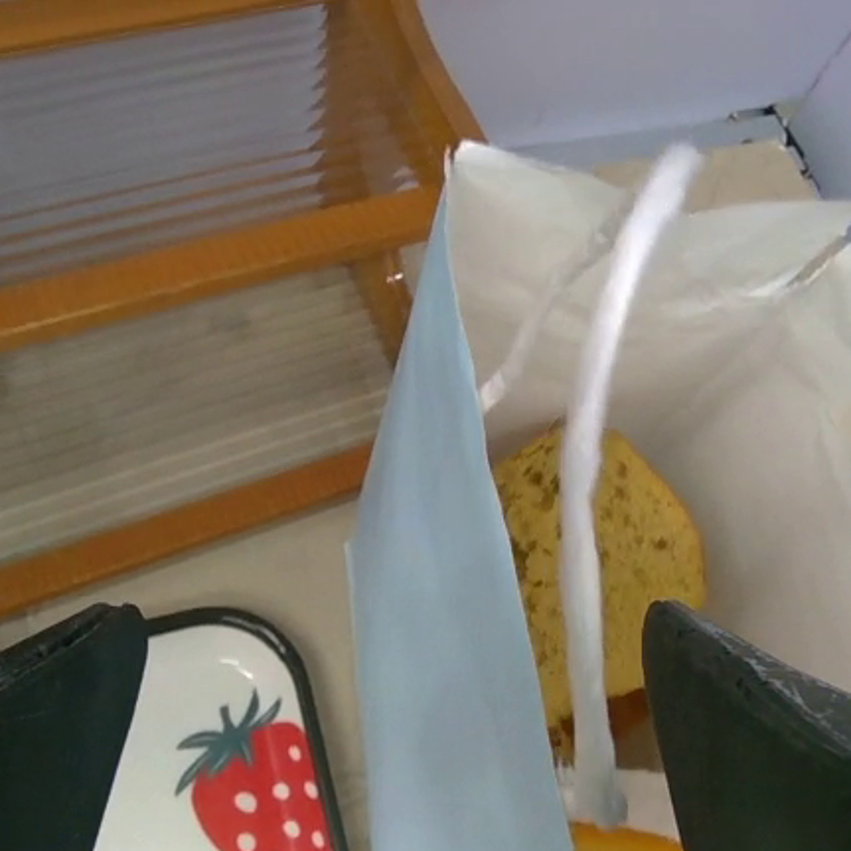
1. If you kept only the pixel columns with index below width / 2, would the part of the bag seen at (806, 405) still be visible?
no
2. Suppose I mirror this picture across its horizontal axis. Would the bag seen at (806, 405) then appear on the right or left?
right
